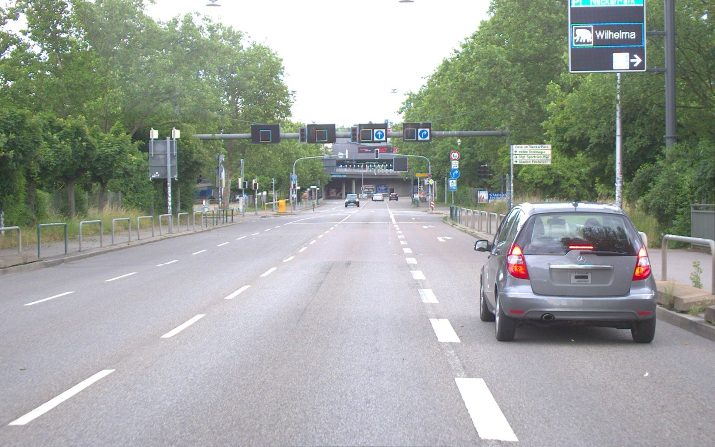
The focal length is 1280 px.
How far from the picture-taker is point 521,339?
1351cm

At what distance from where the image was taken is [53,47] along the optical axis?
67.5 m

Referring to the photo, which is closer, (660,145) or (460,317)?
(460,317)

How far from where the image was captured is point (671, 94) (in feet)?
137

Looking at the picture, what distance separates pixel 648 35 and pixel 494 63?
108 ft

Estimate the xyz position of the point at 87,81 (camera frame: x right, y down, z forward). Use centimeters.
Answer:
(-1460, -744, 6962)

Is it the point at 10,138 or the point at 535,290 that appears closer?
the point at 535,290

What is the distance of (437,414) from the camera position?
369 inches

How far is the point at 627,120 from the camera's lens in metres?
44.4

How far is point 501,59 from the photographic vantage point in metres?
71.9

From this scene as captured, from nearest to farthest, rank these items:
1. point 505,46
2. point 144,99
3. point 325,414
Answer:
point 325,414, point 144,99, point 505,46

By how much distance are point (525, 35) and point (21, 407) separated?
71260mm

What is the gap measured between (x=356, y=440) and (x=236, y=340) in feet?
20.4

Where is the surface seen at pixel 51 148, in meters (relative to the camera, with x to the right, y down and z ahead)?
(-10.11, -2.34, 42.47)

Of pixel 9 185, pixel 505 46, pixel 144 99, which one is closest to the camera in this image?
pixel 9 185

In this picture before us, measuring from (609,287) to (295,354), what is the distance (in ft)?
10.9

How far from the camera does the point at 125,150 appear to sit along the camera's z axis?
5358 cm

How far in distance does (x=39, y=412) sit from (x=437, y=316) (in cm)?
891

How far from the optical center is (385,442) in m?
8.36

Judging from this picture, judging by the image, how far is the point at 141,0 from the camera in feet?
215

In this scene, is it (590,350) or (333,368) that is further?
(590,350)

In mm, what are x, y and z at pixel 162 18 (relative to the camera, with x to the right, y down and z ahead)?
(-10282, -10618, 68001)

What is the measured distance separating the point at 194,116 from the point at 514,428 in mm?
63033
